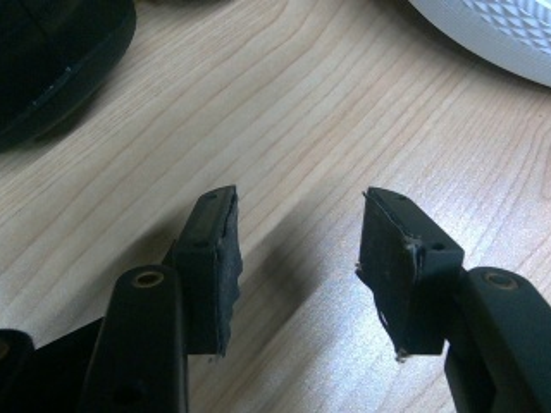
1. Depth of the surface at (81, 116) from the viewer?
about 0.133 meters
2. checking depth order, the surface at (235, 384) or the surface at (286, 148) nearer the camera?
the surface at (235, 384)
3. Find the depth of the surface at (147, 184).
about 0.129 meters
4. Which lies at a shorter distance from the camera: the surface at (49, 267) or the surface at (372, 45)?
the surface at (49, 267)
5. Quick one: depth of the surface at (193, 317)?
about 0.076 meters
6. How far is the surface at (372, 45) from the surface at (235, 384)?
about 0.140 meters
